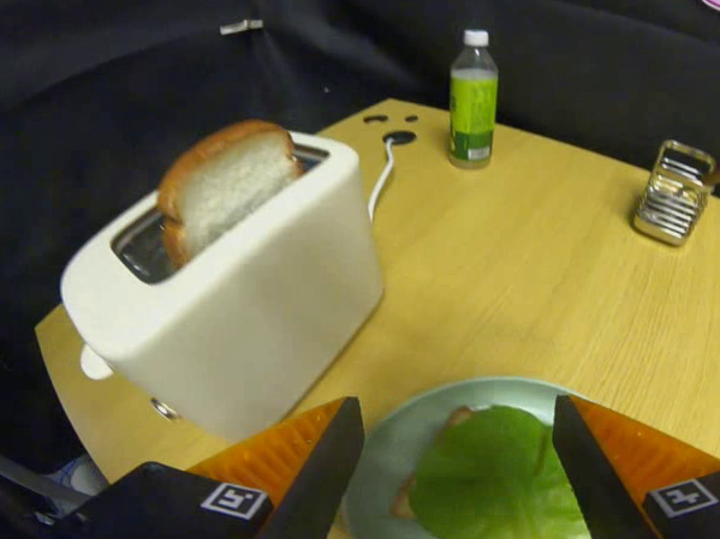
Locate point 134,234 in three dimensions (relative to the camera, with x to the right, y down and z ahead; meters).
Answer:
(-0.151, -0.023, 0.228)

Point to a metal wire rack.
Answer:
(676, 195)

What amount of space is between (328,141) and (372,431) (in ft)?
0.724

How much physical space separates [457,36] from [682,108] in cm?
41.0

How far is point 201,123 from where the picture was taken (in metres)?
0.755

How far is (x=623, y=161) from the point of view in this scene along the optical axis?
1.709 ft

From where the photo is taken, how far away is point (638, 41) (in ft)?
1.206

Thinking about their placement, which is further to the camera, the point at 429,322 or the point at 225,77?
the point at 225,77

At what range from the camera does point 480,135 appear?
470 mm

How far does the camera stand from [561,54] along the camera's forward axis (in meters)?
0.469

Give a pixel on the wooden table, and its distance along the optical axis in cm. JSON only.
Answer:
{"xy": [552, 283], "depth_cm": 34.1}

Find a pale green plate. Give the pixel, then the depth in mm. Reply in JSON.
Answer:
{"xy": [385, 499], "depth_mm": 207}

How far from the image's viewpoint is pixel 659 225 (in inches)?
13.69

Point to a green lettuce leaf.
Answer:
(494, 499)

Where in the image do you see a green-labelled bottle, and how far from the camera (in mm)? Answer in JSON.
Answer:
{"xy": [474, 100], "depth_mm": 431}

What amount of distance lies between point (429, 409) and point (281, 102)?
34.07 inches

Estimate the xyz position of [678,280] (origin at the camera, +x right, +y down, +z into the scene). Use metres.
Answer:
(0.325, 0.017, 0.311)

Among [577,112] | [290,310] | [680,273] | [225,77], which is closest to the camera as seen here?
[290,310]

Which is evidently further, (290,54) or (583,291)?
(290,54)

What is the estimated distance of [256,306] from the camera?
0.207 meters

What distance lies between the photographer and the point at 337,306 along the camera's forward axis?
27.5cm

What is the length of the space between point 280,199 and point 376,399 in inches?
6.91

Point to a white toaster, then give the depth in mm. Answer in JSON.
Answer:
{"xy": [228, 298], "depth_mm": 189}
